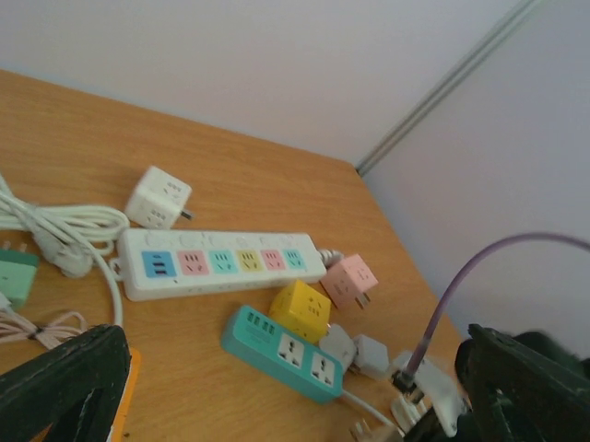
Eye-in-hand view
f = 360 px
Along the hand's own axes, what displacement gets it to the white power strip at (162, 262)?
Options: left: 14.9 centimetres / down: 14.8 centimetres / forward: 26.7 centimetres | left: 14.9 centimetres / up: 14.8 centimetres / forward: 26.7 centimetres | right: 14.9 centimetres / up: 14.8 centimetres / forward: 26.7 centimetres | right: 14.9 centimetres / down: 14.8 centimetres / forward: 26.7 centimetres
left: 14.9 centimetres / down: 14.8 centimetres / forward: 26.7 centimetres
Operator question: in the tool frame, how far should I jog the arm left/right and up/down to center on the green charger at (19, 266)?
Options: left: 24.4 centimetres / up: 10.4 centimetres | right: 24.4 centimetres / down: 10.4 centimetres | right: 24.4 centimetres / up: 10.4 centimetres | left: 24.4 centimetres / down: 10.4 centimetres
left: 24.4 centimetres / down: 10.4 centimetres
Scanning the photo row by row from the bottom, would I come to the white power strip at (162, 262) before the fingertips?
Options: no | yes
no
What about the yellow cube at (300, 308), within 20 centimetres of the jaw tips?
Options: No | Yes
No
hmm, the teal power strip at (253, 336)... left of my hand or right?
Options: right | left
left
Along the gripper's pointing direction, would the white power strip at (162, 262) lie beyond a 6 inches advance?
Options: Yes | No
Yes
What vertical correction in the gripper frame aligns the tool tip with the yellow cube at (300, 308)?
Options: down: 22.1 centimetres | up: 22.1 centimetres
down: 22.1 centimetres
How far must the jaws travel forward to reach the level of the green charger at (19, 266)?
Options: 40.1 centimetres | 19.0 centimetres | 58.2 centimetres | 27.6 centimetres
19.0 centimetres
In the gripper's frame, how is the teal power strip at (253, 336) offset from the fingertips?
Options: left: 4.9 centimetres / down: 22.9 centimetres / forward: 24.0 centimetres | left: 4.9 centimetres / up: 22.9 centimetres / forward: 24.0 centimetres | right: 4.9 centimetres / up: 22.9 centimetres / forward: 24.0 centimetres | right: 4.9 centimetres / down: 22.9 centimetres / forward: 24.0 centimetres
left: 4.9 centimetres / down: 22.9 centimetres / forward: 24.0 centimetres
